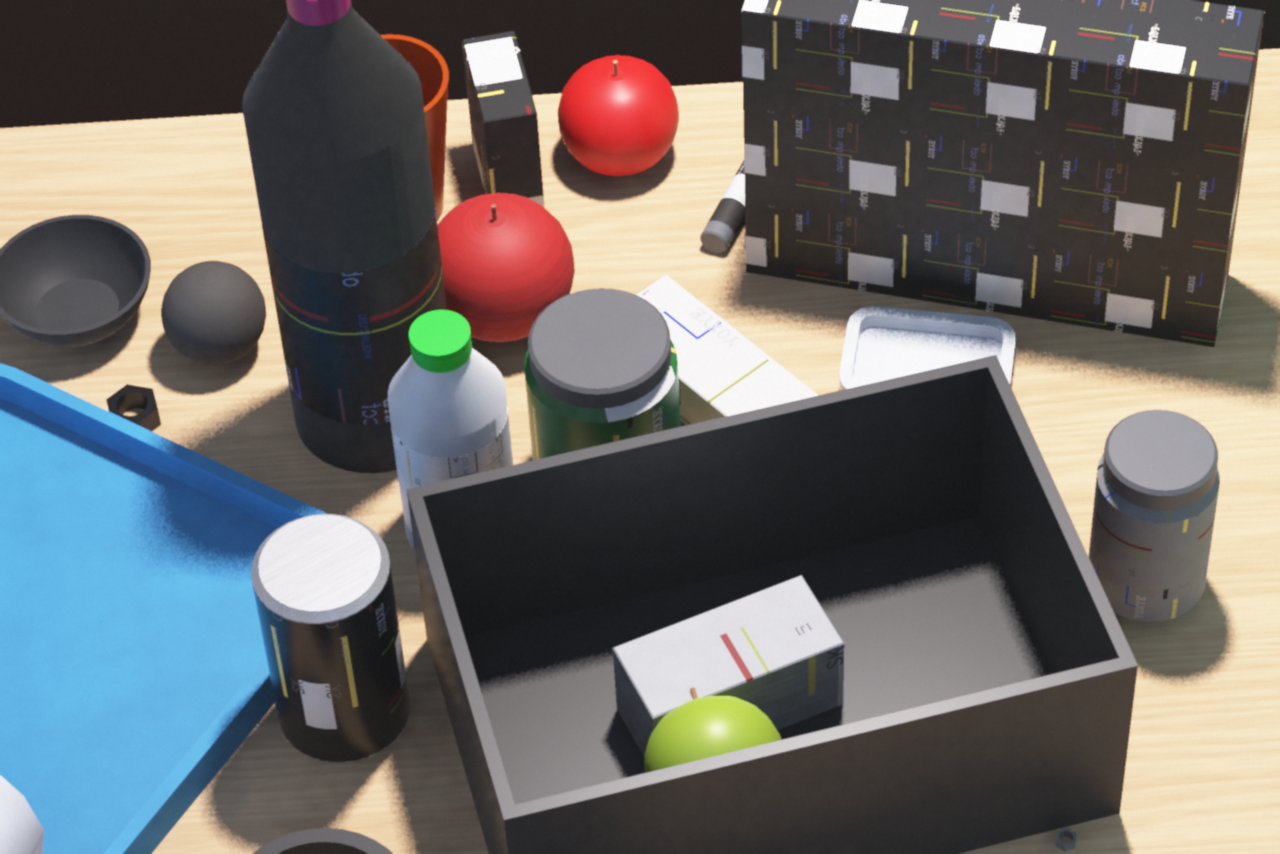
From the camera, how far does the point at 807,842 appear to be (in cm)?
164.3

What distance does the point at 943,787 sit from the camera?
64.51 inches

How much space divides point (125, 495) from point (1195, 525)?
56.0 centimetres

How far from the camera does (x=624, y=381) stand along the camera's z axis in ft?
5.755

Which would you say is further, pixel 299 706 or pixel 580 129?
pixel 580 129

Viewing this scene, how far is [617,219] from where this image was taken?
1.969 meters

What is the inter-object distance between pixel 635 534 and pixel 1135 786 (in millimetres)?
276

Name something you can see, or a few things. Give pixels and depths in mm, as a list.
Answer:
- jar [599, 372]: 1759 mm
- nut [136, 401]: 1885 mm

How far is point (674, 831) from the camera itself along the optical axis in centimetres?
160.6

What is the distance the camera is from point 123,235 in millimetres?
1934

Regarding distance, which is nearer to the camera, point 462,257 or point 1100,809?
point 1100,809

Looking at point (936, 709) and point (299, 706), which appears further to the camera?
point (299, 706)

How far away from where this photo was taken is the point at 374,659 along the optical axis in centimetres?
167.9

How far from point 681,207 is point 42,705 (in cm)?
47.0

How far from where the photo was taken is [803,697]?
1.721 metres

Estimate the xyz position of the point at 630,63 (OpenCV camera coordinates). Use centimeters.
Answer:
(-0.5, -20.4, 196.3)

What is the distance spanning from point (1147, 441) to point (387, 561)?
0.376 metres

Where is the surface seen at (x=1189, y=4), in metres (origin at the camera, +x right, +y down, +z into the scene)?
(0.280, -0.215, 1.781)
